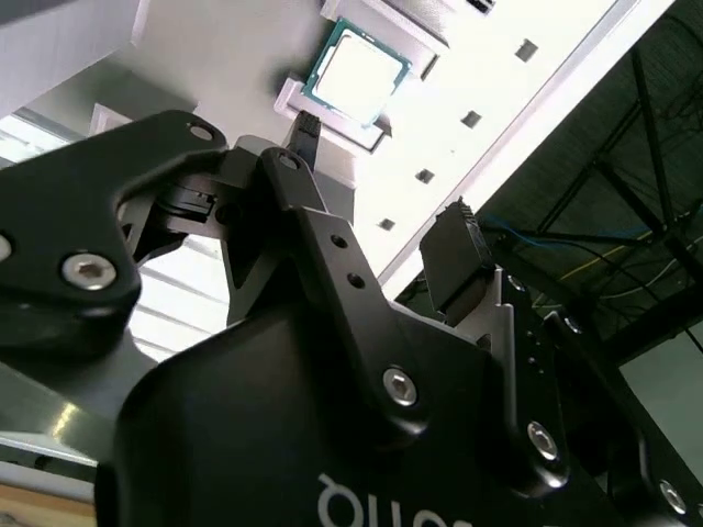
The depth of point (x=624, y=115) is 1.062 metres.
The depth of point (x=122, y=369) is 0.065 metres.
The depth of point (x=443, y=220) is 0.161 metres.
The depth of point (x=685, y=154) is 1.134 metres.
